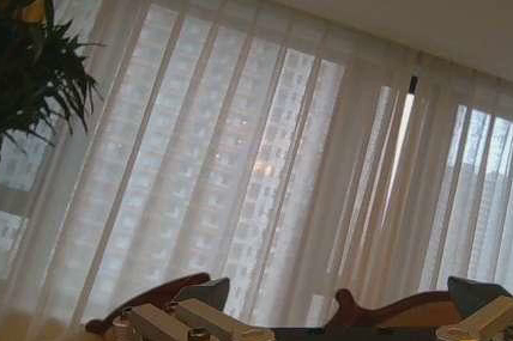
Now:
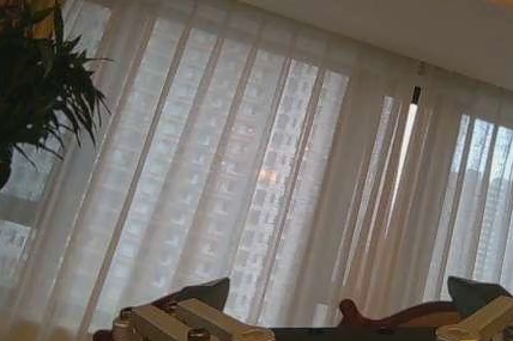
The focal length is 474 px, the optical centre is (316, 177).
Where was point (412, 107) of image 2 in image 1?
[409, 97]
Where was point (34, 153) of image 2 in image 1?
[24, 140]
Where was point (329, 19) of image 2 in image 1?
[325, 7]
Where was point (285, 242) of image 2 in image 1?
[281, 234]
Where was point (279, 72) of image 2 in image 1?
[275, 62]
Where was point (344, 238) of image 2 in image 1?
[340, 229]
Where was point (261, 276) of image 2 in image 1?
[256, 268]
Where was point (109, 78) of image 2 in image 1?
[102, 65]
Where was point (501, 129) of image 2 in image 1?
[498, 120]
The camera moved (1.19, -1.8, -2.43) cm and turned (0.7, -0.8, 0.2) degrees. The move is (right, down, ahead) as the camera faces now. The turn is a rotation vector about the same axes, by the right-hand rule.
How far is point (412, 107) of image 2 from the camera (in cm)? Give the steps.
In image 1: (409, 97)
Lens distortion: small
Without the rotation = (409, 97) rotated by (-0.7, 0.8, -0.2) degrees = (415, 102)
Disparity in y = 102 - 107 = -5 px, too small to triangulate
Estimated depth ≈ 272.6 cm
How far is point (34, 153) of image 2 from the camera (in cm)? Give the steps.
In image 1: (24, 140)
Lens distortion: small
Without the rotation = (24, 140) rotated by (-0.7, 0.8, -0.2) degrees = (33, 147)
Disparity in y = 147 - 153 = -6 px, too small to triangulate
Estimated depth ≈ 229.7 cm
